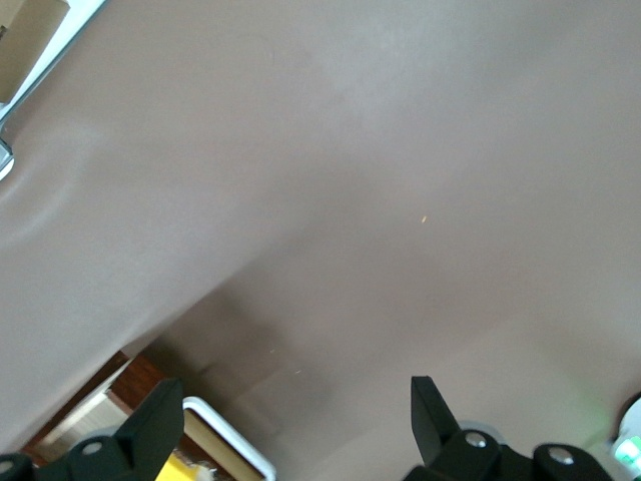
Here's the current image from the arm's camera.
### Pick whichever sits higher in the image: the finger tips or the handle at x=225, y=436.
The finger tips are higher in the image.

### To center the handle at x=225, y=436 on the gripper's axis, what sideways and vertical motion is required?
The alignment correction needed for the handle at x=225, y=436 in the gripper's frame is 0.111 metres to the left and 0.226 metres down.

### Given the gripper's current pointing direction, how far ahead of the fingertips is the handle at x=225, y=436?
Around 0.307 metres to go.

